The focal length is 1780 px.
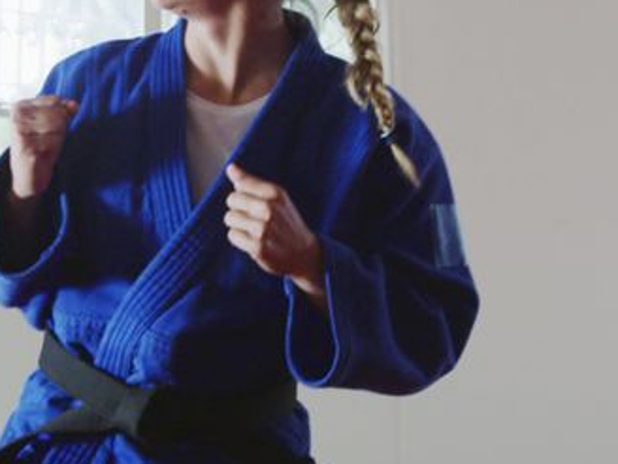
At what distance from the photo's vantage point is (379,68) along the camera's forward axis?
1741 mm

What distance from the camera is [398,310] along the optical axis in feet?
5.73

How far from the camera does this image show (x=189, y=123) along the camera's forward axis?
180 centimetres

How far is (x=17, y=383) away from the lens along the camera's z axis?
5.48m

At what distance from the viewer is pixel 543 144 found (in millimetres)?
5611

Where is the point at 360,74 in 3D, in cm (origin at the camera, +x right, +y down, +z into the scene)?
(5, -15, 174)

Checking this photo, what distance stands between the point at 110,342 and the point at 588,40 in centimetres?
415

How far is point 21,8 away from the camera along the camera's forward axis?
557 cm

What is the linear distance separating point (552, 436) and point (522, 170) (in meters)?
0.84

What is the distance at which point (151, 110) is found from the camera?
1.79 m

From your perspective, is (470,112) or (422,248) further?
(470,112)

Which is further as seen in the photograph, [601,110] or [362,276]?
[601,110]

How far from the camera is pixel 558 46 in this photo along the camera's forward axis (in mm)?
5622

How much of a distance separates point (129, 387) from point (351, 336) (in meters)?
0.22

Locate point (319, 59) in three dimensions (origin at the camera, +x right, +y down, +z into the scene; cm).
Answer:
(1, -18, 182)

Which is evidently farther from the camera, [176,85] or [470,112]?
[470,112]

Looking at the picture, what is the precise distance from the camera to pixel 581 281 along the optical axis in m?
5.61

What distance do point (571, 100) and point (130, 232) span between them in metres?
4.03

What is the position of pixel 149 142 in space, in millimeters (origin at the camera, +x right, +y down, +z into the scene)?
(-159, -90, 1773)

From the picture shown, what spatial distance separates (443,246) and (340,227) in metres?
0.11

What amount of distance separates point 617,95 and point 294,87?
13.1 ft
